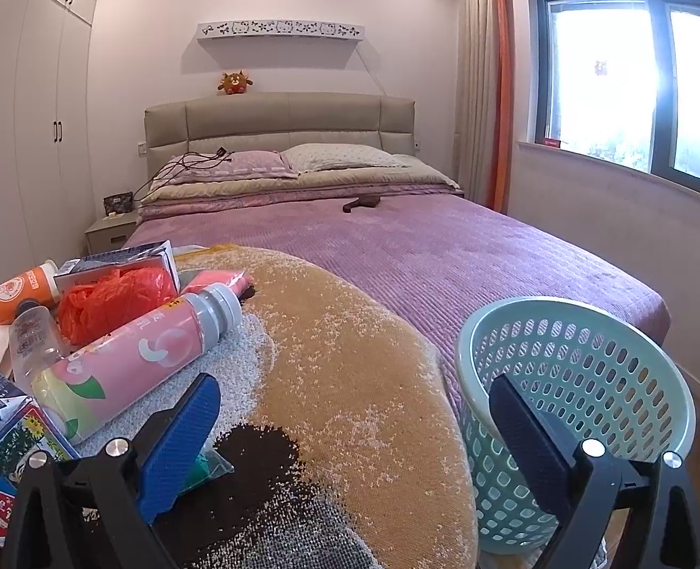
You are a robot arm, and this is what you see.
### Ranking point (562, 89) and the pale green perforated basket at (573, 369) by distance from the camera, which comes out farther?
point (562, 89)

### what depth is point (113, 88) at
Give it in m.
~1.56 metres

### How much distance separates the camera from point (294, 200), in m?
~1.56 metres

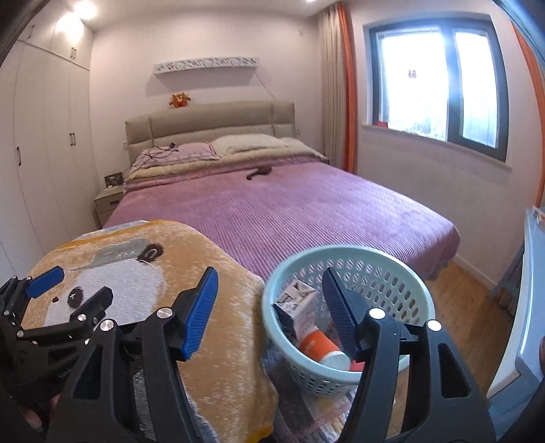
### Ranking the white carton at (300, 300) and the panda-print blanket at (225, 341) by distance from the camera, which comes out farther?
the white carton

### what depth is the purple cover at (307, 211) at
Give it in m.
~0.94 metres

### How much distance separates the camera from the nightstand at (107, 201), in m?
~1.66 metres

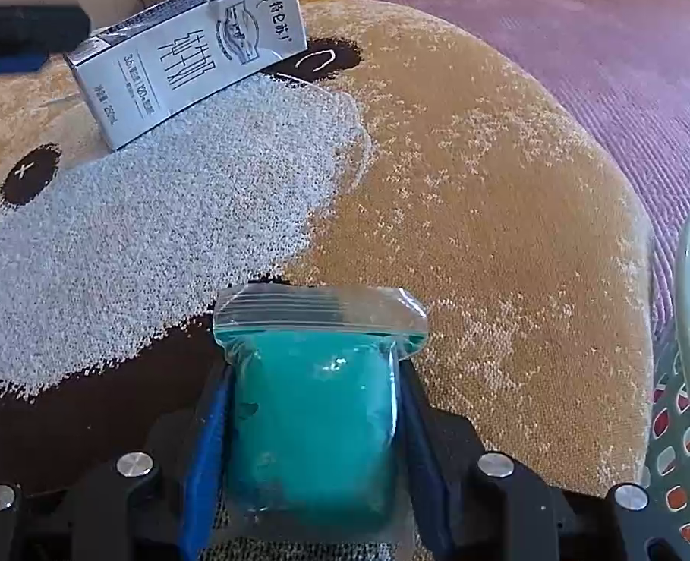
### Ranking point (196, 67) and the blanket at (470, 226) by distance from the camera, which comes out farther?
point (196, 67)

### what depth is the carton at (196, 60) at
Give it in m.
~0.22 metres

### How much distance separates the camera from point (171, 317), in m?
~0.15 metres

